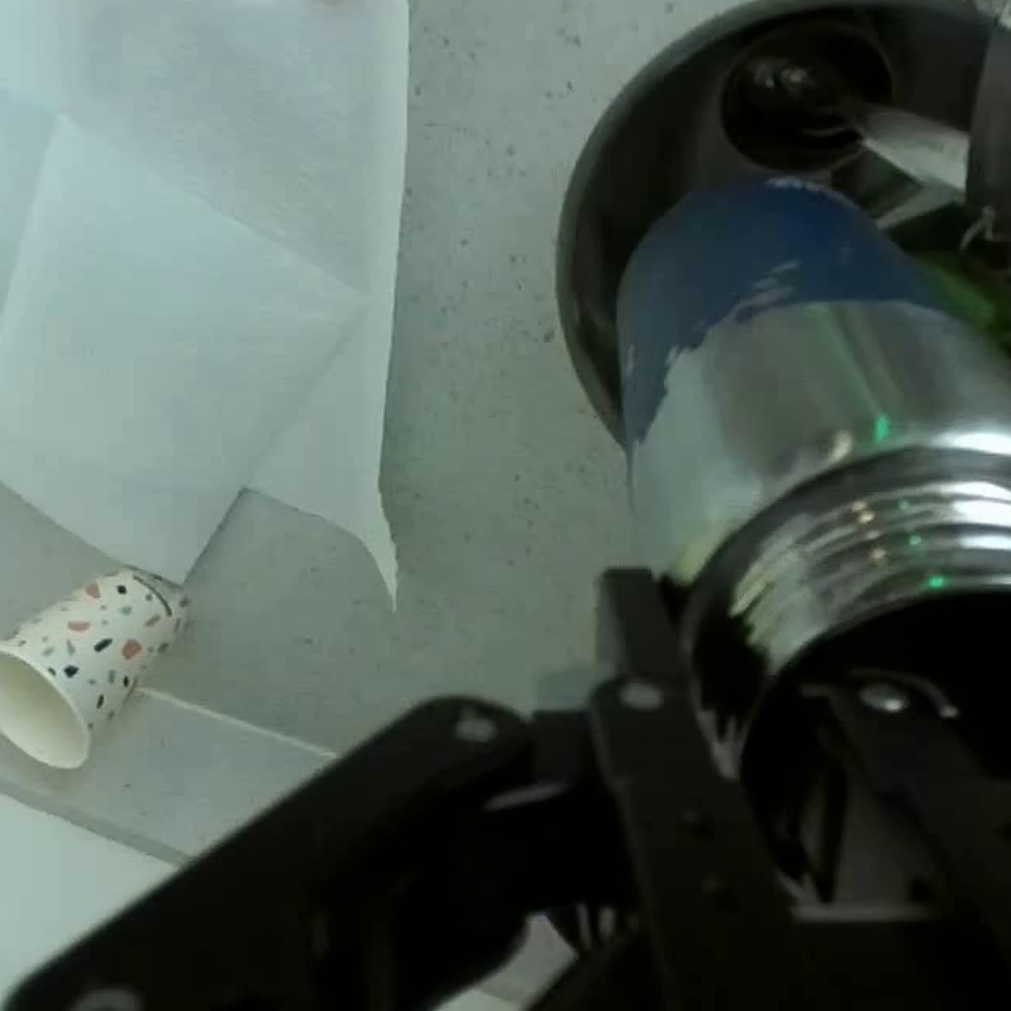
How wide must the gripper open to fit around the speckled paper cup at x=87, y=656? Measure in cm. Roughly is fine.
I'd estimate 7cm.
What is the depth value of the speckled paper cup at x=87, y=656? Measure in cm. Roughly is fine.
It's about 65cm away.
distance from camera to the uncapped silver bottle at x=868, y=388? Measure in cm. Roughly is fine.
The uncapped silver bottle at x=868, y=388 sits about 16cm away.
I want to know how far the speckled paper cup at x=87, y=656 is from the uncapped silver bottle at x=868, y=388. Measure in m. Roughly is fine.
They're about 0.56m apart.
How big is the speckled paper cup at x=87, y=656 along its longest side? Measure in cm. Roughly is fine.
12cm or so.
